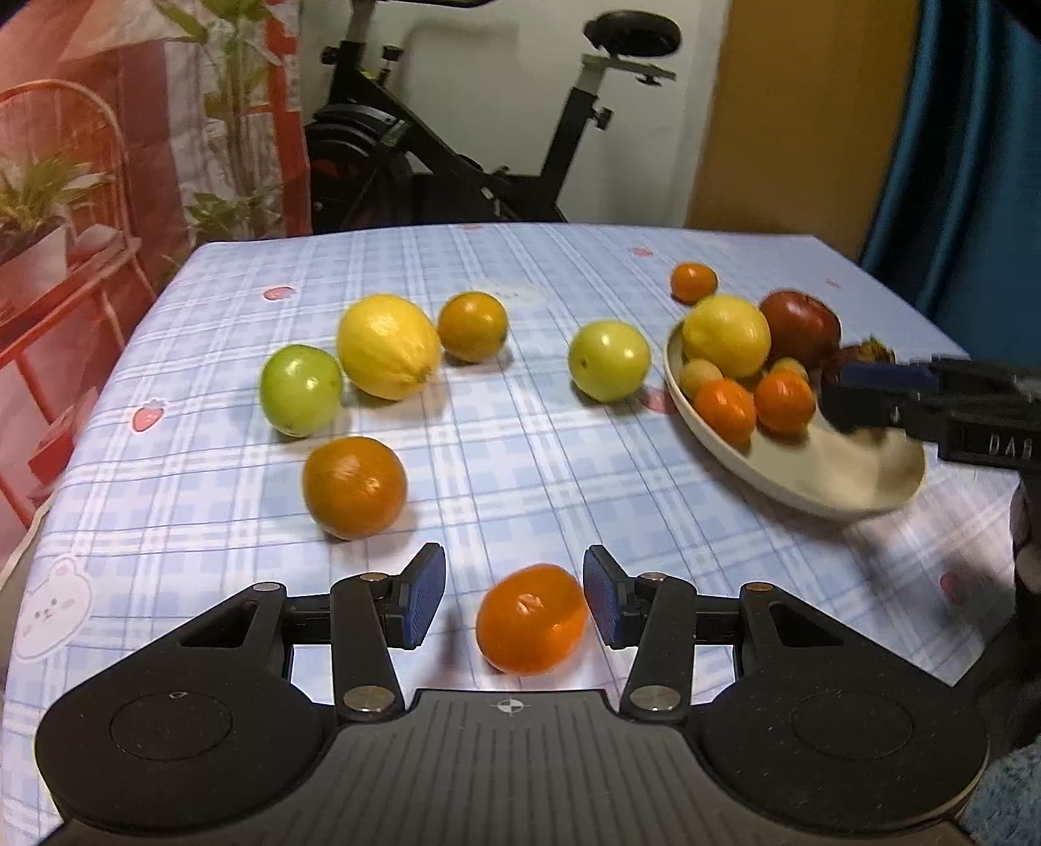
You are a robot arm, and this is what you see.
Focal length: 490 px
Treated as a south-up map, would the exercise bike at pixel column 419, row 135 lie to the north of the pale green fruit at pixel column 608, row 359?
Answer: no
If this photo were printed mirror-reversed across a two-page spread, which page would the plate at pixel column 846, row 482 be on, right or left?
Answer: left
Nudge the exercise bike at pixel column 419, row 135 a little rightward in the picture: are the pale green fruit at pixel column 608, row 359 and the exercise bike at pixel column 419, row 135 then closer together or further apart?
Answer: closer together
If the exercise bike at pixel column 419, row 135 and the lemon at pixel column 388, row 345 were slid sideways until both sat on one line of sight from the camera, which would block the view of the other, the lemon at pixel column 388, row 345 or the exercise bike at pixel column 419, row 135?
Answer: the lemon
